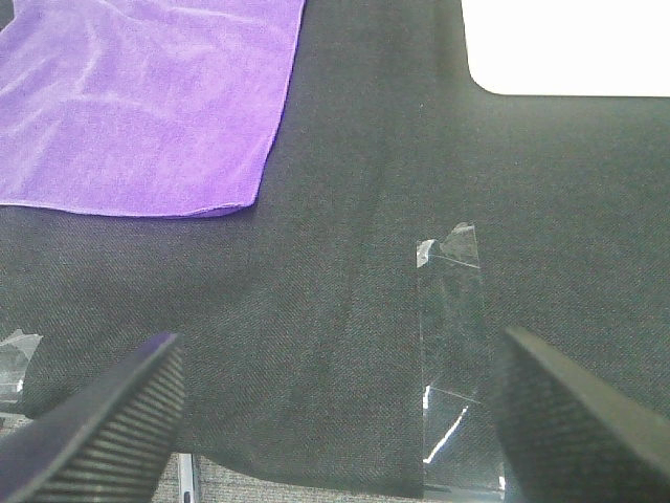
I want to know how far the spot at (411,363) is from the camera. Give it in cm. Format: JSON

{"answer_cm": 33.4}

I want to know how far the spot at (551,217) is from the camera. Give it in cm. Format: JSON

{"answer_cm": 38.9}

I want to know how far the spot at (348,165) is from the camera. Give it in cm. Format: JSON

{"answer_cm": 42.9}

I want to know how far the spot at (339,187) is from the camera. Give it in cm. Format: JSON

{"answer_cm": 41.7}

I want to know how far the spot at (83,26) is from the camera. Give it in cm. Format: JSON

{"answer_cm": 53.2}

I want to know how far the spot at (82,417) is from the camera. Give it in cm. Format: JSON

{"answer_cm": 8.2}

